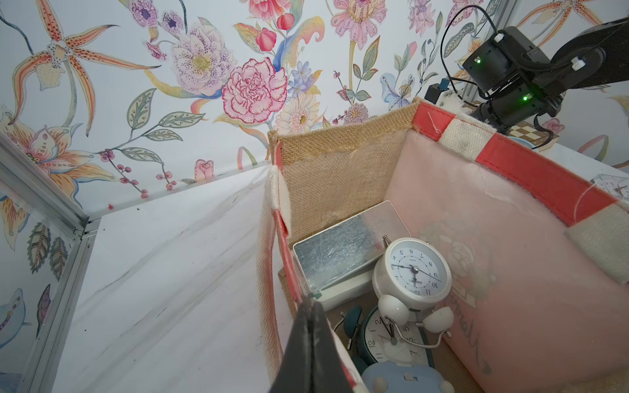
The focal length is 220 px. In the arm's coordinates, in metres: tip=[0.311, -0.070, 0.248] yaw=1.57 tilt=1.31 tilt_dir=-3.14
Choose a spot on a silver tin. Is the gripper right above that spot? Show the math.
Silver tin: at (340, 251)
Going straight down, the gripper lands: below the image
Error right in the image ≈ 0.032 m
Error up in the image ≈ 0.124 m
Image right, in the arm's axes = (cos(yaw), sin(yaw)) = (cos(1.57), sin(1.57)) = (0.001, 1.000)
Image up, in the arm's axes = (-sin(yaw), cos(yaw)) = (-1.000, 0.001)
Move = error right × image right + error up × image up = 0.032 × (0.001, 1.000) + 0.124 × (-1.000, 0.001) = (-0.124, 0.032) m
Target = tip + move = (0.311, -0.070) + (-0.124, 0.032) = (0.187, -0.038) m
Distance to move = √((-0.124)² + 0.032²) = 0.128 m
Lined up (within 0.02 m)? 0.128 ≥ 0.02, so no
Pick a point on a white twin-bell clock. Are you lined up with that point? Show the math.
White twin-bell clock: at (413, 272)
Going straight down, the gripper lands: below the image
Error right in the image ≈ 0.104 m
Error up in the image ≈ 0.082 m
Image right, in the arm's axes = (cos(yaw), sin(yaw)) = (cos(1.57), sin(1.57)) = (0.001, 1.000)
Image up, in the arm's axes = (-sin(yaw), cos(yaw)) = (-1.000, 0.001)
Move = error right × image right + error up × image up = 0.104 × (0.001, 1.000) + 0.082 × (-1.000, 0.001) = (-0.082, 0.104) m
Target = tip + move = (0.311, -0.070) + (-0.082, 0.104) = (0.229, 0.034) m
Distance to move = √((-0.082)² + 0.104²) = 0.132 m
Lined up (within 0.02 m)? 0.132 ≥ 0.02, so no
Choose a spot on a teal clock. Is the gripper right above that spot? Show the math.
Teal clock: at (384, 336)
Going straight down, the gripper lands: below the image
Error right in the image ≈ 0.071 m
Error up in the image ≈ 0.039 m
Image right, in the arm's axes = (cos(yaw), sin(yaw)) = (cos(1.57), sin(1.57)) = (0.001, 1.000)
Image up, in the arm's axes = (-sin(yaw), cos(yaw)) = (-1.000, 0.001)
Move = error right × image right + error up × image up = 0.071 × (0.001, 1.000) + 0.039 × (-1.000, 0.001) = (-0.039, 0.071) m
Target = tip + move = (0.311, -0.070) + (-0.039, 0.071) = (0.272, 0.001) m
Distance to move = √((-0.039)² + 0.071²) = 0.081 m
Lined up (within 0.02 m)? 0.081 ≥ 0.02, so no
